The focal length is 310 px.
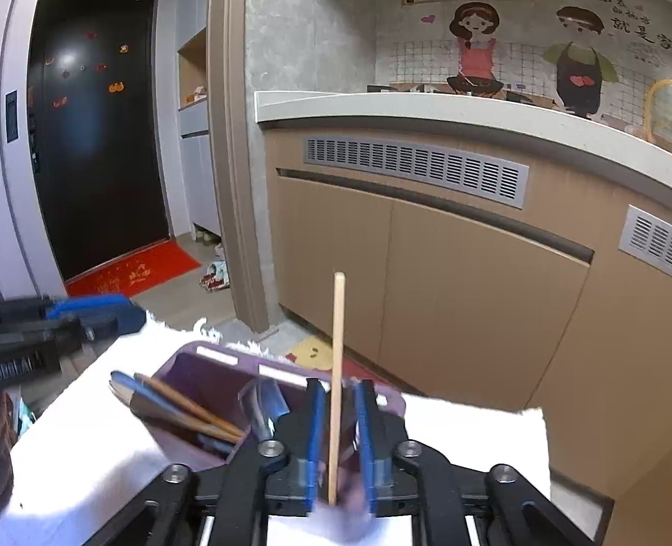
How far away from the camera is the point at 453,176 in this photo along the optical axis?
55.7cm

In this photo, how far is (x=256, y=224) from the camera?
1.040m

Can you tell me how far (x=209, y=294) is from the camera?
1478 mm

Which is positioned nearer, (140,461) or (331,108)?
(140,461)

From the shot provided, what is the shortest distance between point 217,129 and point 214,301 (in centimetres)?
82.6

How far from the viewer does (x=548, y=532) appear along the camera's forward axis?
36 millimetres

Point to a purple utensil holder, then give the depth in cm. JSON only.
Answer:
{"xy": [193, 367], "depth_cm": 23.6}

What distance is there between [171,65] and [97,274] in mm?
1540

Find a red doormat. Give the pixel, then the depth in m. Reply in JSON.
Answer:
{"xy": [132, 271], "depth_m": 1.749}

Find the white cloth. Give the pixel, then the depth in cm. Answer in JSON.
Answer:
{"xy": [478, 428], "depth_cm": 26.8}

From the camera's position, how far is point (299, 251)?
1.013m

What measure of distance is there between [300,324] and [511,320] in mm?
869

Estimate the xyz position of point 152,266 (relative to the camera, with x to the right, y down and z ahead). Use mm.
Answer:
(-1191, -71, 1792)

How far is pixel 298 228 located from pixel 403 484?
940mm

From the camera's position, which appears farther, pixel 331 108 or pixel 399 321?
pixel 399 321

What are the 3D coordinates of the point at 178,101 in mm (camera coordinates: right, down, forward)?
(-1076, -1221, 1738)

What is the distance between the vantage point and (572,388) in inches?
18.79

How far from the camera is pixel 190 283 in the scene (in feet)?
5.190

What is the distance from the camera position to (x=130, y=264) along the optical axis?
72.27 inches

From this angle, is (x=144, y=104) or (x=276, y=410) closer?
(x=276, y=410)
